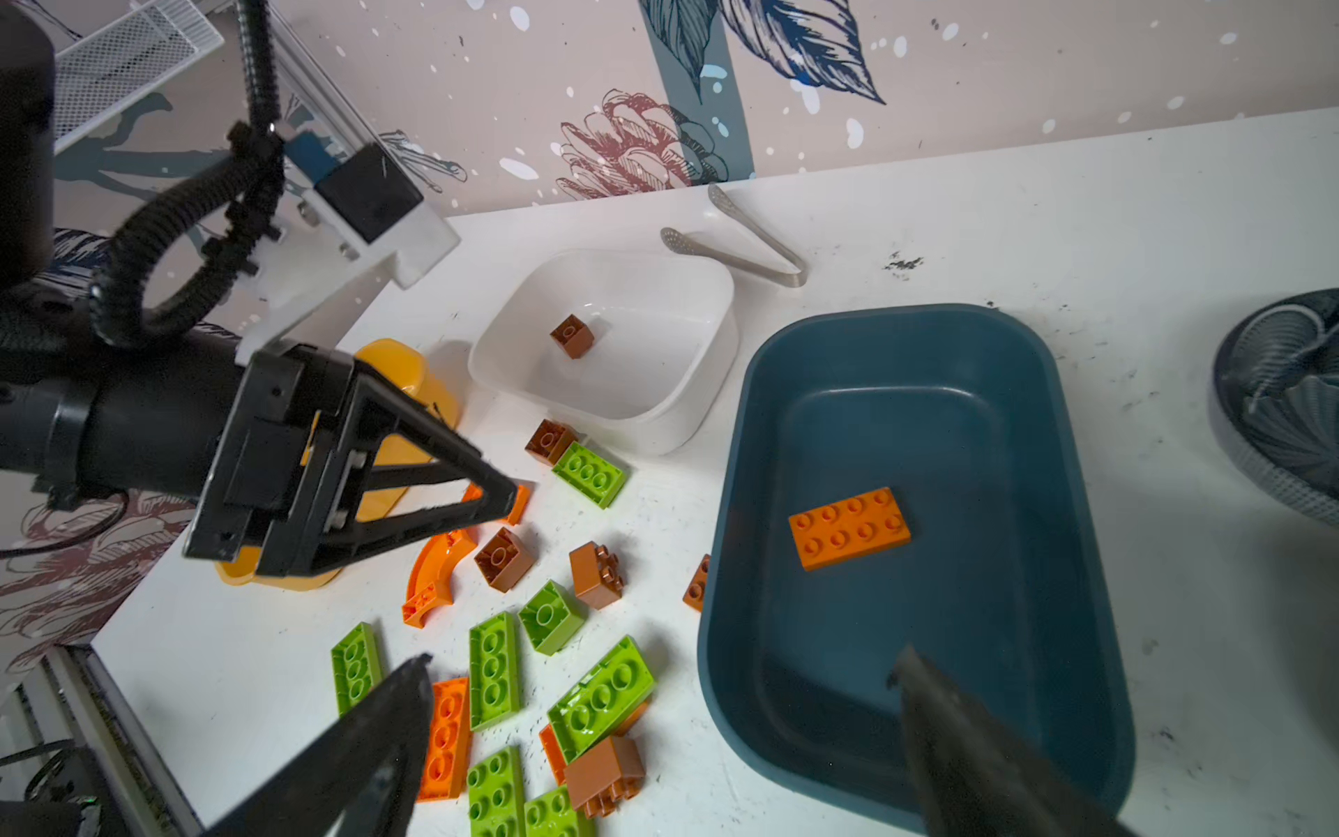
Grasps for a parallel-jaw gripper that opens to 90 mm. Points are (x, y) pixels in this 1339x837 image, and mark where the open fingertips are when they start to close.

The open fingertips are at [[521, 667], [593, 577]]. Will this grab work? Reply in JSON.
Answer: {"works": false, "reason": "blocked"}

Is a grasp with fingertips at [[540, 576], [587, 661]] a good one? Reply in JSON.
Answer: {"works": true}

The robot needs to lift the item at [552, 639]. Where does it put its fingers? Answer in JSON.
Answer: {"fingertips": [[550, 672], [567, 575]]}

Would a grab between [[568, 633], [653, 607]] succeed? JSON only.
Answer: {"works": false, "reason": "slips"}

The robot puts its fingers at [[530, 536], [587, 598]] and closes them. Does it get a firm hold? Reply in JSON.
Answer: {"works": false, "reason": "finger_hits_object"}

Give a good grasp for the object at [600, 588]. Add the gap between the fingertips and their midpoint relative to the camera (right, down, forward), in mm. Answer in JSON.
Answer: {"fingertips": [[565, 594], [643, 559]], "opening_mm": 64, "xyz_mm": [-46, 112, 337]}

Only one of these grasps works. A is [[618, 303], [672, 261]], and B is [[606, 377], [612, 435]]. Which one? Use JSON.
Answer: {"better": "A", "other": "too_narrow"}

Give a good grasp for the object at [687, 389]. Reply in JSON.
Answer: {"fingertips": [[528, 444], [561, 393]]}

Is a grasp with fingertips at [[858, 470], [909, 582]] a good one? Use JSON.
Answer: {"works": true}

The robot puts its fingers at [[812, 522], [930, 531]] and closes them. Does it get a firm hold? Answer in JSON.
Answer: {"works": false, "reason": "finger_hits_object"}

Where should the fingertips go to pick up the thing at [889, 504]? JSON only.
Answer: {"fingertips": [[832, 492], [864, 577]]}

